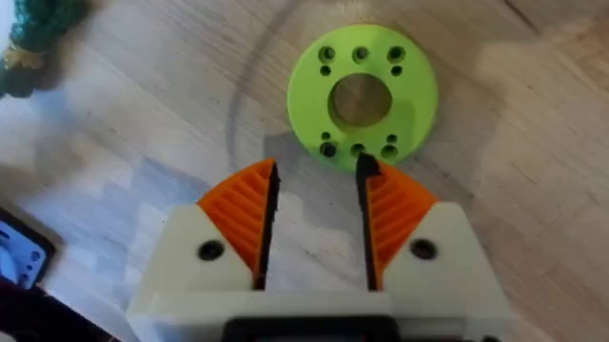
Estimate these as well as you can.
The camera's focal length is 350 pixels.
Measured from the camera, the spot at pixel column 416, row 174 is 23.6 cm away.
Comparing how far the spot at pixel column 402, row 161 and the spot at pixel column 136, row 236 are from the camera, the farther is the spot at pixel column 136, row 236.
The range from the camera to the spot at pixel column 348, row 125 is 22.2 cm.
